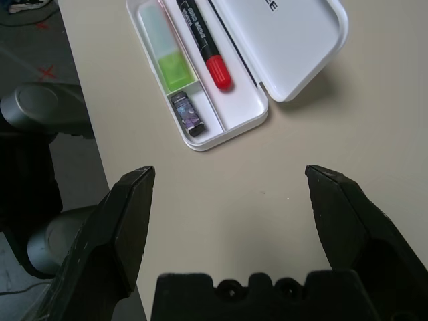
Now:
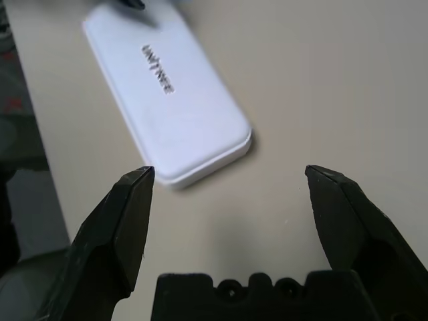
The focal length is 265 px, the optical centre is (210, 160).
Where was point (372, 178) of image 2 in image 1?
[378, 155]
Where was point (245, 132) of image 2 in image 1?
[264, 109]
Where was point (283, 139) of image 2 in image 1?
[298, 116]
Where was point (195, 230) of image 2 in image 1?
[216, 192]
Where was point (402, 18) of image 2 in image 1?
out of view
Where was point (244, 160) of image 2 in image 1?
[262, 134]
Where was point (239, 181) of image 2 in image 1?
[256, 152]
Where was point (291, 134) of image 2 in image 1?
[306, 113]
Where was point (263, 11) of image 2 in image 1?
out of view
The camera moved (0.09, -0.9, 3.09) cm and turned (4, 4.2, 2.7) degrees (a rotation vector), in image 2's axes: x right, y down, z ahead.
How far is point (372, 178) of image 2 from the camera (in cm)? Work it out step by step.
In image 1: (378, 155)
Lens distortion: small
Corrected for the turn = (378, 155) rotated by (-4, -4.2, -2.7) degrees = (352, 166)
Disparity in x = 352 - 372 = -20 px
Pixels from centre = 352 - 210 = 142 px
Depth = (focal length · move right - pixels from centre · move ahead) / disparity = (265 · 0.09 - 142 · 3.09) / (-20) = (23.85 - 438.78) / (-20) = -414.93 / (-20) = 20.7 cm
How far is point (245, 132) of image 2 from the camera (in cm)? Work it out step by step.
In image 1: (264, 109)
Lens distortion: small
Corrected for the turn = (264, 109) rotated by (-4, -4.2, -2.7) degrees = (242, 126)
Disparity in y = 126 - 132 = -6 px, too small to triangulate
Depth ≈ 21.8 cm
